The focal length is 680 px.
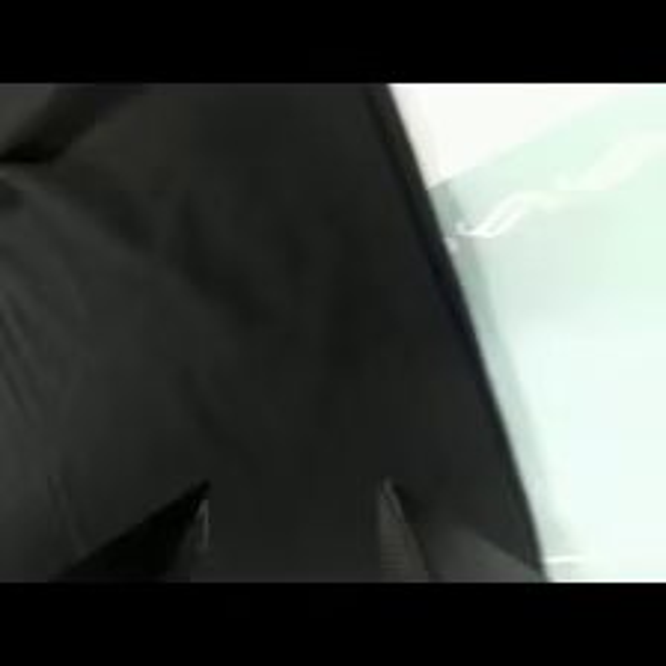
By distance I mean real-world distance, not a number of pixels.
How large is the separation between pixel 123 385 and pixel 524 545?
201 mm

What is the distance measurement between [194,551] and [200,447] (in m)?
0.149

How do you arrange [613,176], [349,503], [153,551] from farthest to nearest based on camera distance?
[349,503] > [613,176] > [153,551]

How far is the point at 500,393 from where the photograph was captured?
0.240 metres

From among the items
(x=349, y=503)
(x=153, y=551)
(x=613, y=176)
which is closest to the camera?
(x=153, y=551)

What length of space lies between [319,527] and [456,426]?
7.9 centimetres

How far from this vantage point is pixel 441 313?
246 mm

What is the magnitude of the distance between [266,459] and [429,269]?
0.369 feet

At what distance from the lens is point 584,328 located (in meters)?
0.217

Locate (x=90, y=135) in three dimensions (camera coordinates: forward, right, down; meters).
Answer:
(0.324, -0.094, -0.111)

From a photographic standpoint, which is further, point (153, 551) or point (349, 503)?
point (349, 503)

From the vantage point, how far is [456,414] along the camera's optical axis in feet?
0.822

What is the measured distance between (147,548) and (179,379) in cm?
17.9

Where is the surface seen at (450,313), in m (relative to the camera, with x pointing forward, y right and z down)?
(0.245, 0.058, -0.020)

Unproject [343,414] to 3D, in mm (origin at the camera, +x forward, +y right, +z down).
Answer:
(277, 22, 18)

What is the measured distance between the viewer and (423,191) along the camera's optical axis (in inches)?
9.54

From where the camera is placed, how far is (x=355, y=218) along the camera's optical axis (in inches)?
10.10

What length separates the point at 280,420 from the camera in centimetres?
29.4

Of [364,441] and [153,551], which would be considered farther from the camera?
[364,441]

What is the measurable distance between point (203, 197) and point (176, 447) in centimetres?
11.9

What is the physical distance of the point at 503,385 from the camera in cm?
23.9

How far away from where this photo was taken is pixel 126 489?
1.162 feet
